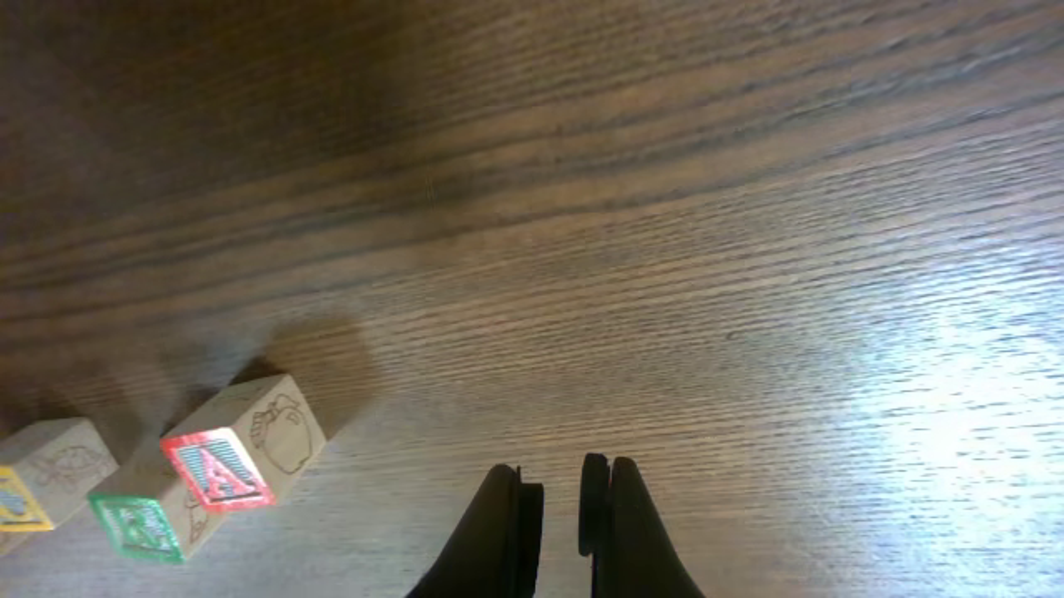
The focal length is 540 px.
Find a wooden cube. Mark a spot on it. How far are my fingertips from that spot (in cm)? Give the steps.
Where the fingertips would meet: at (526, 495), depth ≈ 9.5 cm
Wooden cube: at (157, 522), depth ≈ 18.2 cm
Forward = object depth - fingertip depth = 18.2 - 9.5 = 8.7 cm
Right of the fingertips ≈ -12.6 cm
Down from the fingertips ≈ 4.2 cm
Total distance = sqrt(forward^2 + right^2 + down^2) = sqrt(8.7^2 + (-12.6)^2 + 4.2^2) = 15.9 cm
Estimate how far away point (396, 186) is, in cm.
14.8
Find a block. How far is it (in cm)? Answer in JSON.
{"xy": [241, 449], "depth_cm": 15.9}
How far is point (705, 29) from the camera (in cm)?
11.9
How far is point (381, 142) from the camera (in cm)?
14.4
